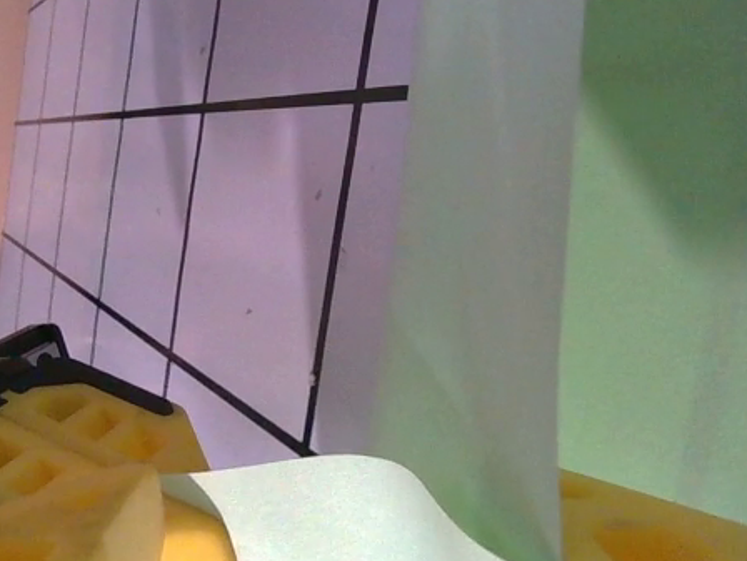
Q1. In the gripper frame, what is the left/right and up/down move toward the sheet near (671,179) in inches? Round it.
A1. Right 2 inches and up 1 inch.

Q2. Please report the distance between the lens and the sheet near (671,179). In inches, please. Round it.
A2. Approx. 4 inches.

